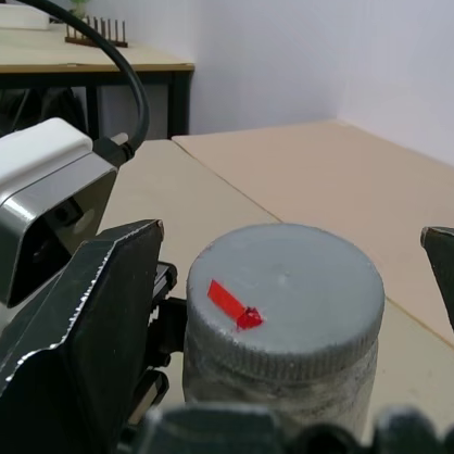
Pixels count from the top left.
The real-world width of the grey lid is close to 4.5 cm.
